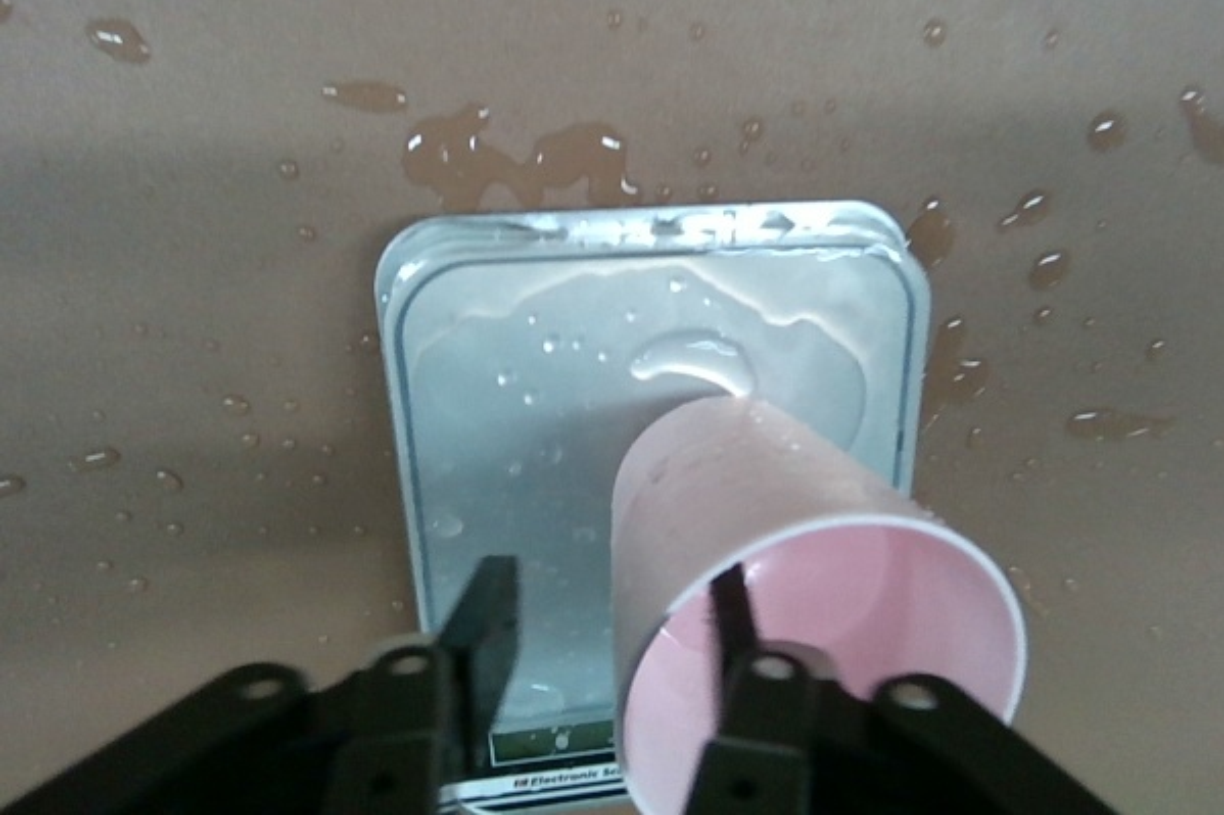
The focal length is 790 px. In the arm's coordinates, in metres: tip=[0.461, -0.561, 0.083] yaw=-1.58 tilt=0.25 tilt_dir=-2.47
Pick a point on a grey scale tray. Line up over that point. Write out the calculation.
Grey scale tray: at (491, 427)
Spot straight below the gripper: (610, 632)
Offset right in the image: about -0.025 m
Offset up in the image: about 0.027 m
Image right, in the arm's axes = (cos(yaw), sin(yaw)) = (cos(-1.58), sin(-1.58)) = (-0.009, -1.000)
Image up, in the arm's axes = (-sin(yaw), cos(yaw)) = (1.000, -0.009)
Move = offset right * image right + offset up * image up = -0.025 * (-0.009, -1.000) + 0.027 * (1.000, -0.009) = (0.027, 0.025) m
Target = tip + move = (0.461, -0.561) + (0.027, 0.025) = (0.488, -0.536) m
Distance to move = sqrt(0.027^2 + 0.025^2) = 0.037 m
Lined up before moving (within 0.02 m)? 0.037 >= 0.02, so no
